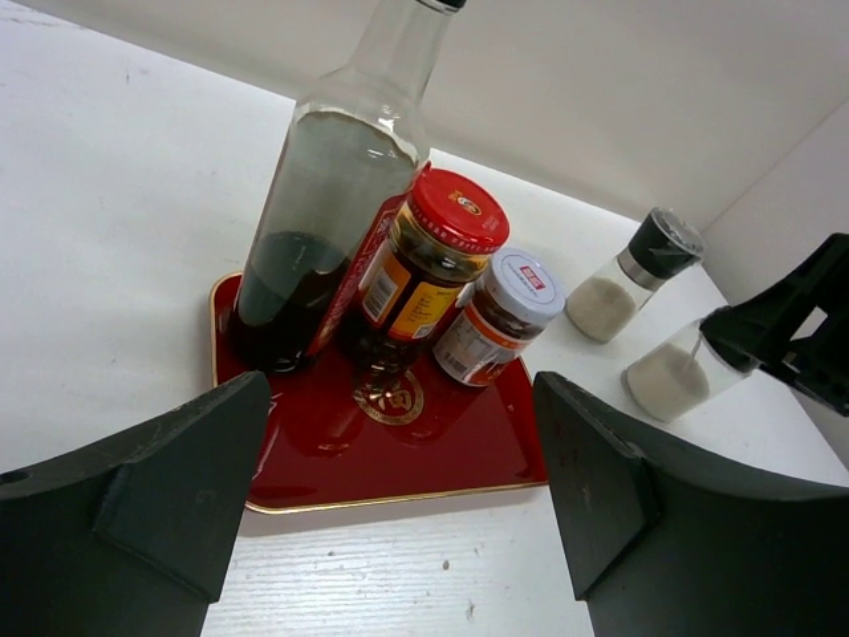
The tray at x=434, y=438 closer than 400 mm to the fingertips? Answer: yes
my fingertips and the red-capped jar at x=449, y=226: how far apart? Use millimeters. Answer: 145 mm
